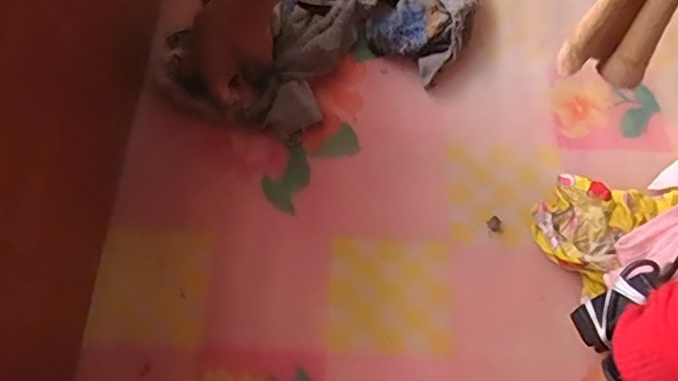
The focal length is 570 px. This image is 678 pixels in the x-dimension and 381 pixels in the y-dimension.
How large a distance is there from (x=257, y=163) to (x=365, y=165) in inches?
4.30

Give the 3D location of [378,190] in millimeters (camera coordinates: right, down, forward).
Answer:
(39, 0, 568)

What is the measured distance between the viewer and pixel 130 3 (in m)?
0.595

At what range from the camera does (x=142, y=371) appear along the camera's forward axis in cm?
47.8

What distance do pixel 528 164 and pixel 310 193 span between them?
0.719 ft

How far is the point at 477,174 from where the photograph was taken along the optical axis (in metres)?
0.570

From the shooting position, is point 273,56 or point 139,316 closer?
point 139,316

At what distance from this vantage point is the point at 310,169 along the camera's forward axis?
57.1cm

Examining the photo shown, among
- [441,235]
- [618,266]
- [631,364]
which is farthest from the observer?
[441,235]

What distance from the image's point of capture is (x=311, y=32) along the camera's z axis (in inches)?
23.82

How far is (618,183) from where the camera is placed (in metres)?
0.566

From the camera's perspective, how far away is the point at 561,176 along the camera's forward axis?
21.97 inches

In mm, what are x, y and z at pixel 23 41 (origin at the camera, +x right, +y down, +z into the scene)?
(-220, -104, 398)

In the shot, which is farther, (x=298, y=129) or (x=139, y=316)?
(x=298, y=129)

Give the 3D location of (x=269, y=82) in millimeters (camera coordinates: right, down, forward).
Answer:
(-72, -113, 594)

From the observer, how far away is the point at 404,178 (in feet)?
1.874

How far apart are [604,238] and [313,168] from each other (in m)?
0.279

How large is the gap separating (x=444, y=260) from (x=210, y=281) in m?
0.216

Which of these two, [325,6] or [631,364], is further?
[325,6]

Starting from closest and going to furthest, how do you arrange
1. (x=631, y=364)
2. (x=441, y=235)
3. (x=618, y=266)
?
(x=631, y=364) → (x=618, y=266) → (x=441, y=235)

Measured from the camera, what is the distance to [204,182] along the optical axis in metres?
0.566

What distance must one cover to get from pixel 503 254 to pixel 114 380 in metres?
0.356

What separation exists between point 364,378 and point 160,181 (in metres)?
0.271
